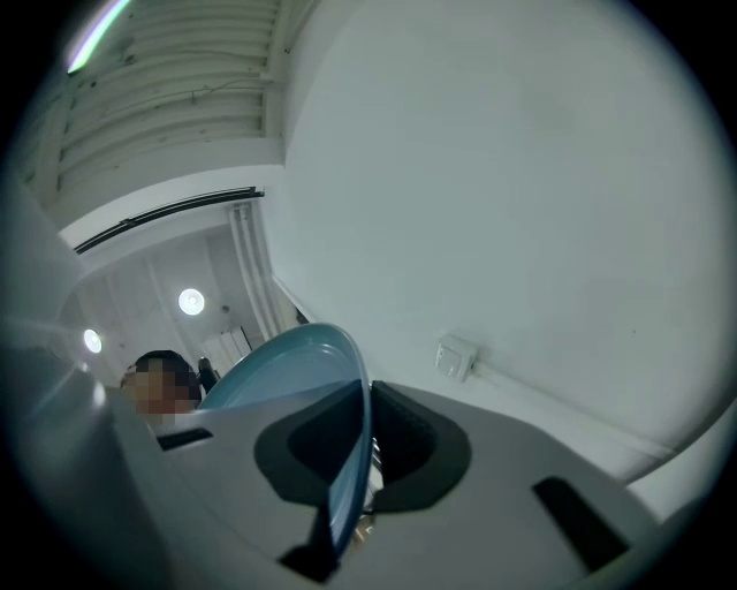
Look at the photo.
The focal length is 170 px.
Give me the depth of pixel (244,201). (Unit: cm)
241.4 centimetres
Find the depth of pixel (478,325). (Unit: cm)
31.4 centimetres
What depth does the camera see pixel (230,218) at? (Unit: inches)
93.7 inches
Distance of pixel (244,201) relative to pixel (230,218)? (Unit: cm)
38.2 centimetres
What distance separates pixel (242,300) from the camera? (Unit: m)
3.056 metres
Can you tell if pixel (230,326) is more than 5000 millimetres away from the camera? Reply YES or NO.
NO
